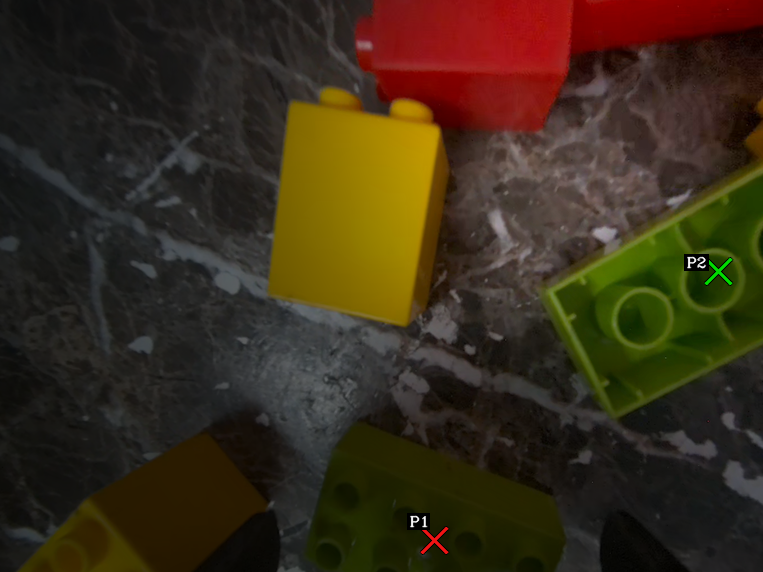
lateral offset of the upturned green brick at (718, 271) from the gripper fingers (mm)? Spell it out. Sixty-three millimetres to the right.
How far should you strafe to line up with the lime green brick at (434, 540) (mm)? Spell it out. One millimetre to the left.
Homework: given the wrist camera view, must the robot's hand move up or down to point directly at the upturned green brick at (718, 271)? Up.
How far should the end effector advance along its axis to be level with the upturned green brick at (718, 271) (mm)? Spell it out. Nineteen millimetres.
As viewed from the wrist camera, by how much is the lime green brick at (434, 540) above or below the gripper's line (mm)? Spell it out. Three millimetres down.
